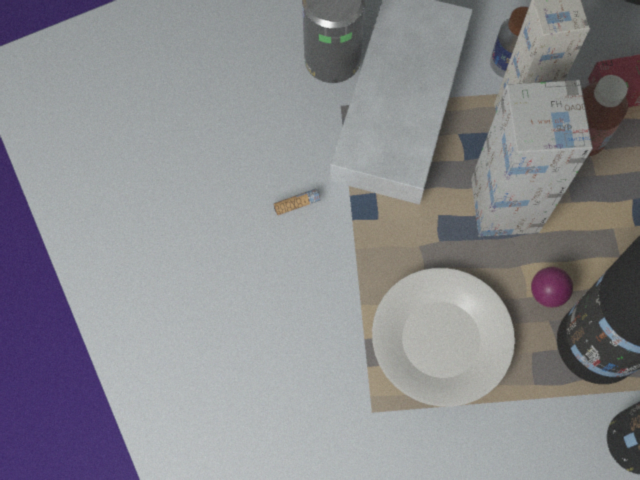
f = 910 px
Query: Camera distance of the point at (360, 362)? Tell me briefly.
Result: About 94.1 cm.
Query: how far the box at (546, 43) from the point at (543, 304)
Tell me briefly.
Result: Around 26.6 cm, point to point.
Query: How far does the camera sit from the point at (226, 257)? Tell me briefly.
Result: 98.2 cm or so.
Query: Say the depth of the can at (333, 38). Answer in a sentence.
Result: Its depth is about 96.2 cm.
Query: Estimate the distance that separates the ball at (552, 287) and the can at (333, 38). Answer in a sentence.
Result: The distance is about 34.5 cm.
